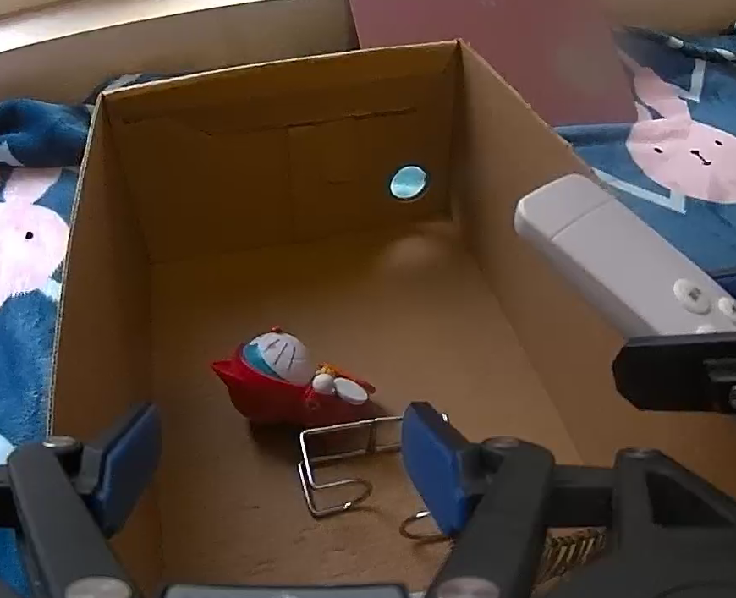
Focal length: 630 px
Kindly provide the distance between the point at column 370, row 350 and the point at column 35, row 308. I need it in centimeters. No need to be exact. 22 centimeters.
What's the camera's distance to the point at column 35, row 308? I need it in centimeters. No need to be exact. 37 centimeters.
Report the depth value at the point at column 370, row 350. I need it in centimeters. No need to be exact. 35 centimeters.
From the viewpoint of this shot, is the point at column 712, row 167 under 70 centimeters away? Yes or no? Yes.
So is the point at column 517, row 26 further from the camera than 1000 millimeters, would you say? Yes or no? No.
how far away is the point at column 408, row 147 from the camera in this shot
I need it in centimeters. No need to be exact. 38 centimeters.
